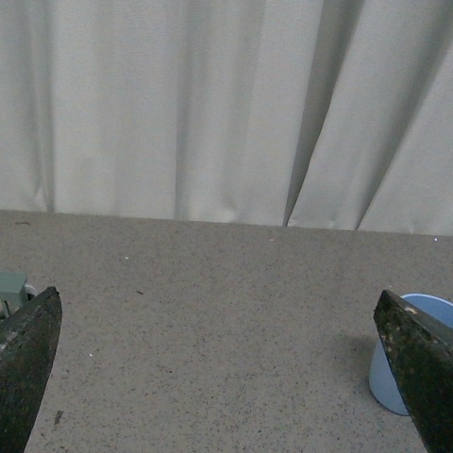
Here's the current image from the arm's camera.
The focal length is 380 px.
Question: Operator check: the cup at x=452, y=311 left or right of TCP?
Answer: To center on the cup at x=452, y=311, the arm must translate right.

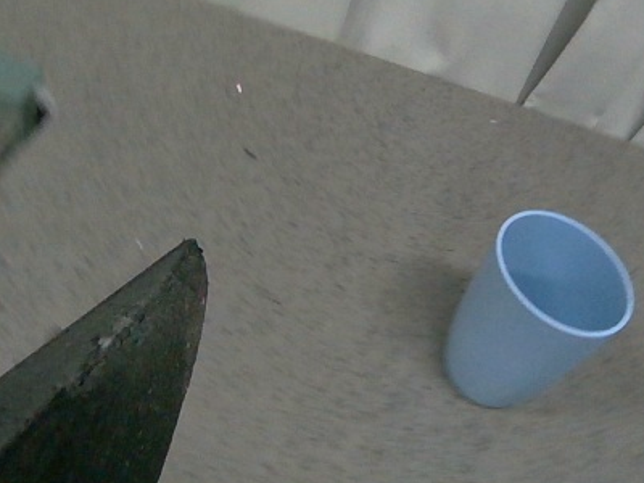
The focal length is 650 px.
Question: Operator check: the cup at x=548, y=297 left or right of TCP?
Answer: To center on the cup at x=548, y=297, the arm must translate right.

